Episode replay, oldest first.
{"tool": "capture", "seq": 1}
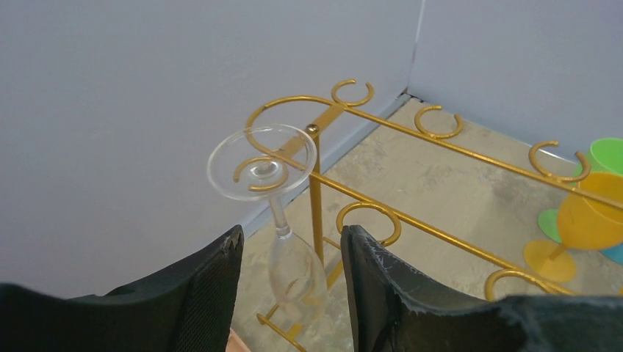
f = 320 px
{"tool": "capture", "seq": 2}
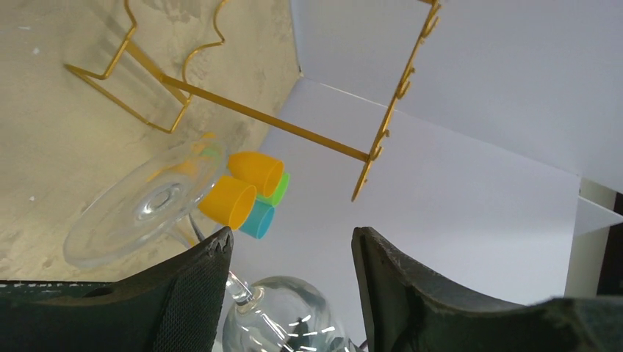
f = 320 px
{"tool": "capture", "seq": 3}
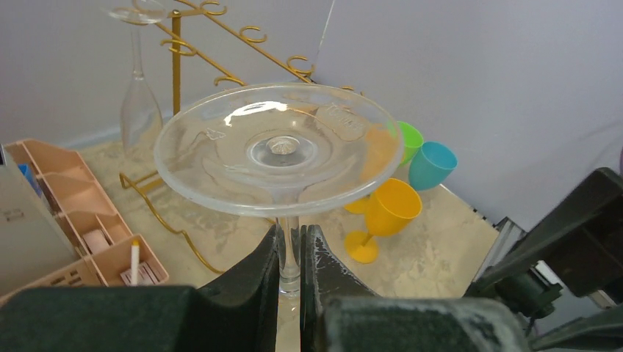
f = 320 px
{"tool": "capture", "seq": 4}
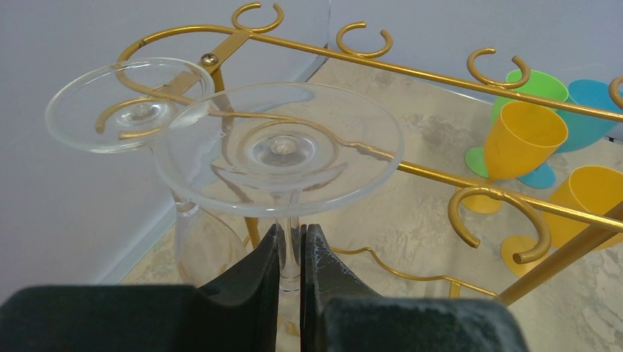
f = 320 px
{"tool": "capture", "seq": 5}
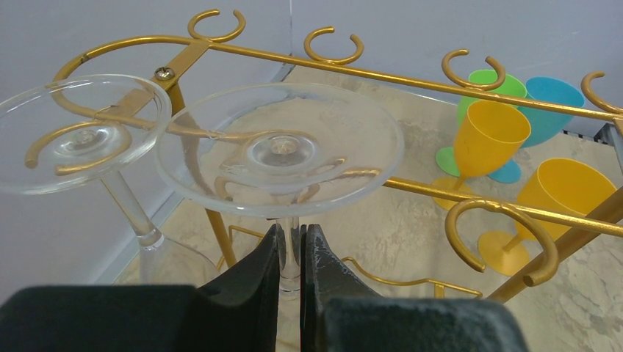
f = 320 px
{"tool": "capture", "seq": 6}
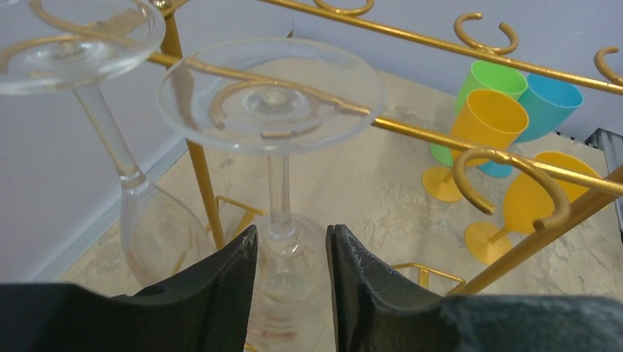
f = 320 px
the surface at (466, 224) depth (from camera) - 0.492 m.
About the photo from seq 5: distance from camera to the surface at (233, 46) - 0.185 m.
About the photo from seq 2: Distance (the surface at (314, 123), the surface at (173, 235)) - 0.557 m.
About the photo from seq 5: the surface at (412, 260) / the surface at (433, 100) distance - 0.404 m.
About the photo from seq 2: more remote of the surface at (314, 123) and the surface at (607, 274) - The surface at (607, 274).
